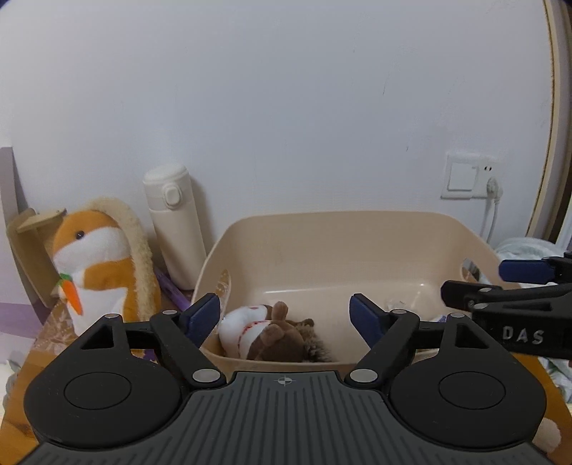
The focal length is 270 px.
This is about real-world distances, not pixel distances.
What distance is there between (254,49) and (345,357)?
0.396 metres

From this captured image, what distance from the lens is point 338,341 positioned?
0.294 m

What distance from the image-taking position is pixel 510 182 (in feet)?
1.430

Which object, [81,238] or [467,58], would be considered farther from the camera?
[467,58]

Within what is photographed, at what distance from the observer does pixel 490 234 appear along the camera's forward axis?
18.62 inches

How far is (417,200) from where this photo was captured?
43.0 centimetres

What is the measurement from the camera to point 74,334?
0.288m

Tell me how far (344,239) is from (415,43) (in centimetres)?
32.5

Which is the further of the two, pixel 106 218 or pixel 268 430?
pixel 106 218

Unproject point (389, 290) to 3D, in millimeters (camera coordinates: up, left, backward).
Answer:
(-80, -148, -356)

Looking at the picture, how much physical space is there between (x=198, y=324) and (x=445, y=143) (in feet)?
1.511

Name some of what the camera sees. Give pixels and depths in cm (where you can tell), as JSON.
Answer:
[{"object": "beige plastic bin", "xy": [343, 228], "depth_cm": 32.9}, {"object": "cream flask", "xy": [175, 225], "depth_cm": 32.6}, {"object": "wooden table", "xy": [39, 343]}]

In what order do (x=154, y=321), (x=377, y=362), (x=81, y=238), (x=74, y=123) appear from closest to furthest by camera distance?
(x=377, y=362)
(x=154, y=321)
(x=81, y=238)
(x=74, y=123)

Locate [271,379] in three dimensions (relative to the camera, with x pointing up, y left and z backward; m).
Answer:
(-0.036, 0.003, -0.060)

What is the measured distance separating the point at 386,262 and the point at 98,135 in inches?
18.17

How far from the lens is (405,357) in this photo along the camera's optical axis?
0.246 feet

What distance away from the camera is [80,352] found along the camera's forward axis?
5.7 cm

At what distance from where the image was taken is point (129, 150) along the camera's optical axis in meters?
0.331
